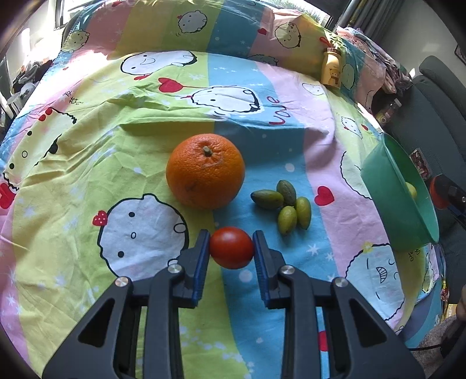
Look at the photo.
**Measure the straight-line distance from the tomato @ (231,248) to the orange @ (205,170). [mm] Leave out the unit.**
55

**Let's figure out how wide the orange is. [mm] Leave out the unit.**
61

